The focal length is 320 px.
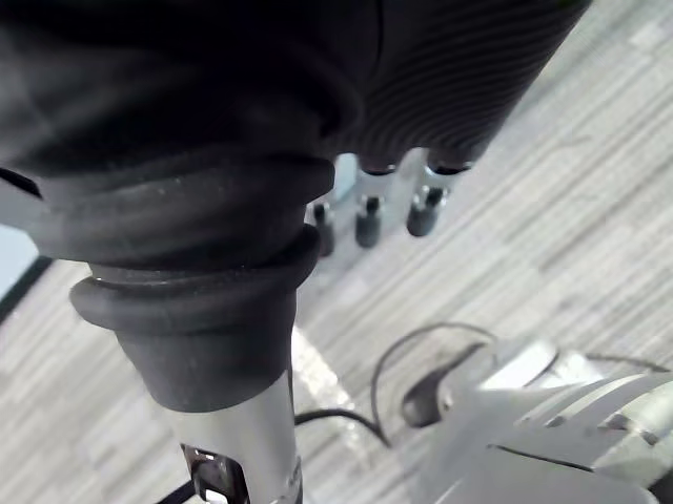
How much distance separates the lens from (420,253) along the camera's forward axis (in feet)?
1.987

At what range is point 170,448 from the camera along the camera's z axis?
2.148 ft

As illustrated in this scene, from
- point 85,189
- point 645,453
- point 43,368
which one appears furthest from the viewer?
point 43,368

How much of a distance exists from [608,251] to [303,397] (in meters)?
0.597

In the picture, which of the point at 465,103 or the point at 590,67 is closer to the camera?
the point at 465,103

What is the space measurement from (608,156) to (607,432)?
59.3 cm

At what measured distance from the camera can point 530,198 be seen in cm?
57.4

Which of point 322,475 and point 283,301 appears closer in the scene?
point 283,301

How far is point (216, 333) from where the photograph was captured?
61 millimetres

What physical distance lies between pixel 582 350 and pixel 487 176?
13.32 inches

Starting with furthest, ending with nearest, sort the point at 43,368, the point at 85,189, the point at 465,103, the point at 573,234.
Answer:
1. the point at 43,368
2. the point at 573,234
3. the point at 465,103
4. the point at 85,189

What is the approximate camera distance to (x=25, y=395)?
776mm

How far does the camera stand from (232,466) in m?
0.077

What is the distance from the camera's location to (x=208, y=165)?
0.160ft

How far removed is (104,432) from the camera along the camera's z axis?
702 mm

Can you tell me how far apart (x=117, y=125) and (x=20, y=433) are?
3.659 feet

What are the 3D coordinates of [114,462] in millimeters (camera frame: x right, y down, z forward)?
(-465, 432, 683)

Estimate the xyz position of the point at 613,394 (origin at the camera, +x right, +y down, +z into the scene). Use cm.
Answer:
(16.9, 7.7, 18.5)

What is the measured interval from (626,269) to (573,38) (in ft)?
1.486

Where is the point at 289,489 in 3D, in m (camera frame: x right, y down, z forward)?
(-0.011, 0.067, 0.094)

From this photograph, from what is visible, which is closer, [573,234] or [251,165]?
[251,165]

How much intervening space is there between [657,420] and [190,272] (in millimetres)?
230

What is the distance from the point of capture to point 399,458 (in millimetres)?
554
